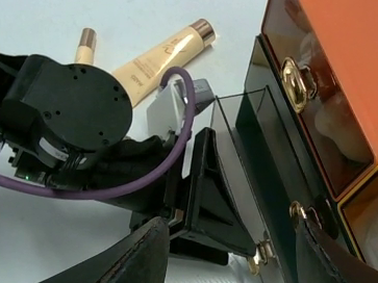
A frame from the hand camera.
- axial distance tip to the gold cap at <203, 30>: 39 centimeters
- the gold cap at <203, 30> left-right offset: 5 centimeters to the left
